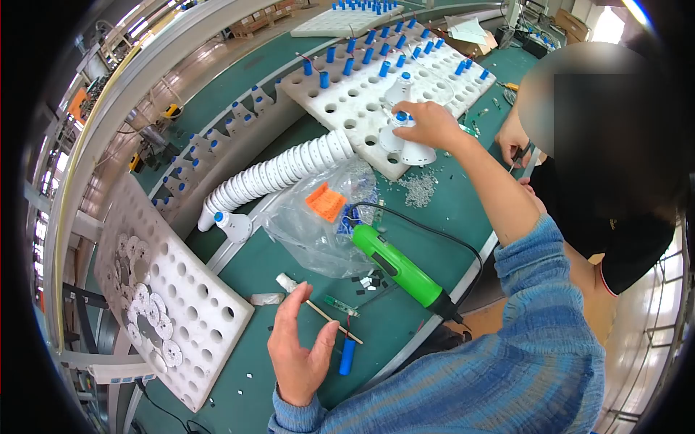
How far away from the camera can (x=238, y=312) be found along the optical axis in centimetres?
33.4

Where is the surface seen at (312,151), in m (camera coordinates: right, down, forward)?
(-0.097, -0.128, 0.379)

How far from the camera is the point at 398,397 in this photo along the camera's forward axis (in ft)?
0.664

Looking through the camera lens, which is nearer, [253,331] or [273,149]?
[253,331]

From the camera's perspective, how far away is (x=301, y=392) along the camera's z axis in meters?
0.191

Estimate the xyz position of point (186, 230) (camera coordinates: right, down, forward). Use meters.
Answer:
(-0.424, 0.019, 0.400)

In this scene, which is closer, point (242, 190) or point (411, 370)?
point (411, 370)

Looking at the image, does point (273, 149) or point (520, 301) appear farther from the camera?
point (273, 149)

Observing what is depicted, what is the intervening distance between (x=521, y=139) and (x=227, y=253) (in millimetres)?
693

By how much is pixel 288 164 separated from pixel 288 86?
21.9 cm

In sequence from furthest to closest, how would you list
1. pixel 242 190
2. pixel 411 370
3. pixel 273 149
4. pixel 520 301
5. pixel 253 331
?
pixel 273 149 > pixel 242 190 > pixel 253 331 > pixel 411 370 > pixel 520 301

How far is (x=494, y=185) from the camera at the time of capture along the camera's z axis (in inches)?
10.37

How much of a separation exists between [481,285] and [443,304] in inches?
11.50

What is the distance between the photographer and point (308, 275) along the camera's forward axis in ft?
1.295

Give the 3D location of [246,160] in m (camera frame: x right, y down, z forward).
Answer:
(-0.298, -0.154, 0.480)

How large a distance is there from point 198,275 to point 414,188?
1.528 feet

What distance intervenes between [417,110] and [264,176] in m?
0.305

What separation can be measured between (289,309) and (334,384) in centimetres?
22.4

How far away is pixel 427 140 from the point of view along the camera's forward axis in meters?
0.307

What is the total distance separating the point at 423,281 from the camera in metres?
0.336

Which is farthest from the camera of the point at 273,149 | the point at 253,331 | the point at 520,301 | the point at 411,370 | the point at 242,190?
the point at 273,149

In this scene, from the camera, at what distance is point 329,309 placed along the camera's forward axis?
36.6 cm

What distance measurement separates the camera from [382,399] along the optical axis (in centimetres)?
21.4
